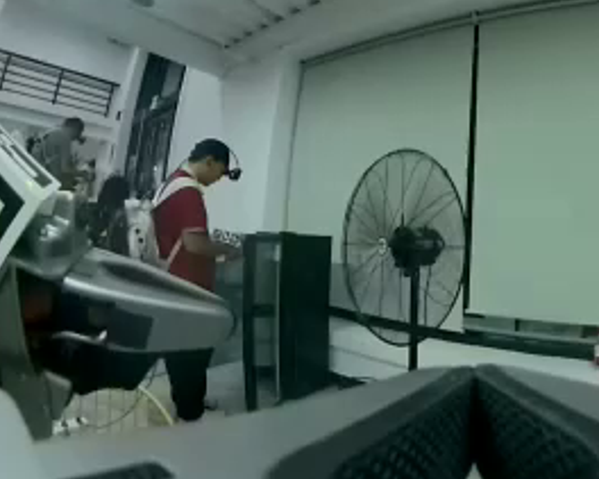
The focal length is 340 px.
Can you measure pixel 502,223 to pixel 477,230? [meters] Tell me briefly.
The distance of pixel 502,223 from pixel 477,230 is about 0.16 m.

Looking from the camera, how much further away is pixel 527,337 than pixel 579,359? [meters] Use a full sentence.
Relative to the camera, pixel 527,337 is deeper than pixel 579,359 by 0.36 m.

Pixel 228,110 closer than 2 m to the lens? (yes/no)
No.

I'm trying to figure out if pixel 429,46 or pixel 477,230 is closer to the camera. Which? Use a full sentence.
In the depth comparison of pixel 429,46 and pixel 477,230, the closer one is pixel 477,230.

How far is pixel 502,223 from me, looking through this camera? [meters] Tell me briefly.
Pixel 502,223 is at a depth of 1.67 m.

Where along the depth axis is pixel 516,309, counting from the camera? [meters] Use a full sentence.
As far as I can tell, pixel 516,309 is 1.61 m from the camera.

